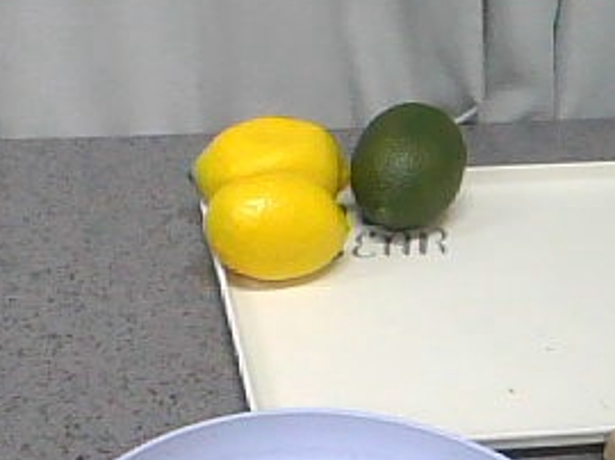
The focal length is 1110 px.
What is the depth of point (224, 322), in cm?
58.8
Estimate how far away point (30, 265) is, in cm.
63.4
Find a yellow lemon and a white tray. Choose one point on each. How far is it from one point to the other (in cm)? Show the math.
Yellow lemon: pixel (276, 226), depth: about 58.3 cm
White tray: pixel (579, 304), depth: about 60.1 cm
Offset in the image plane: about 16.8 cm
Depth offset = 60.1 - 58.3 = 1.8 cm
Straight-line distance = sqrt(offset in the image plane^2 + depth offset^2) = sqrt(16.8^2 + 1.8^2) = 16.9 cm
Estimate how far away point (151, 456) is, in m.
0.453
